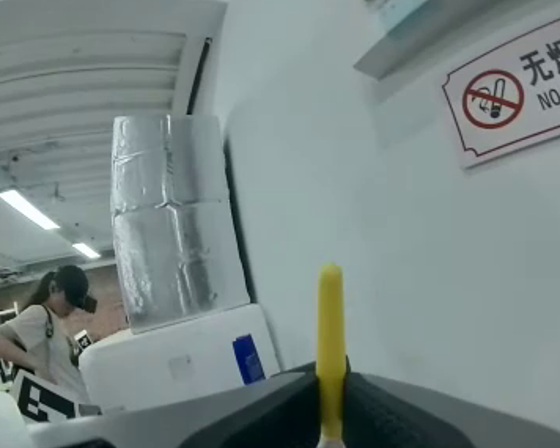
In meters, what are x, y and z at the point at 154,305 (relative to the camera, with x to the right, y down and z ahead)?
(-0.355, 0.213, 0.628)

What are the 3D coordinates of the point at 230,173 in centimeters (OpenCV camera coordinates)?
(-18.0, -18.2, 88.5)

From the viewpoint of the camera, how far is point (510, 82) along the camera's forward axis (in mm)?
150

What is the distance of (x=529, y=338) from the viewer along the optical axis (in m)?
0.130

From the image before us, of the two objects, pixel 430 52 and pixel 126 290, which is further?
pixel 126 290

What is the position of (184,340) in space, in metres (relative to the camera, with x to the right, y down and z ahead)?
(-0.255, 0.286, 0.566)

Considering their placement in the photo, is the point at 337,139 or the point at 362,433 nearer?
the point at 362,433

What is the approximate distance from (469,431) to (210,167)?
87.5 cm

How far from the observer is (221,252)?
0.749m

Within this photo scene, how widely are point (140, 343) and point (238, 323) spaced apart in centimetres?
25.6

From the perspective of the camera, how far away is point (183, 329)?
0.576 meters

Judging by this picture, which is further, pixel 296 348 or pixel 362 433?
pixel 296 348

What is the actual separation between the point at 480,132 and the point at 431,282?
178 millimetres

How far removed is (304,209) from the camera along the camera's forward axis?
48.2cm

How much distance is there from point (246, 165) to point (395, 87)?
53.0cm

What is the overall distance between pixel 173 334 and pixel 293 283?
13.23 inches

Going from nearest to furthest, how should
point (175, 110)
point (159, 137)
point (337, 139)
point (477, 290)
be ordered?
1. point (477, 290)
2. point (337, 139)
3. point (159, 137)
4. point (175, 110)

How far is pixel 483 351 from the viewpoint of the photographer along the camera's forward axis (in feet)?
0.561

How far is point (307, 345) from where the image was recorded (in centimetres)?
50.3

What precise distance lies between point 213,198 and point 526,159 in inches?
30.76

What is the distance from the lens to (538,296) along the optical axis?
0.129 metres

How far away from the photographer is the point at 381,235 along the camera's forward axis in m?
0.310

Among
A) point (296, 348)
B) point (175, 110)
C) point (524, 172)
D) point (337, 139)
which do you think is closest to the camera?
point (524, 172)
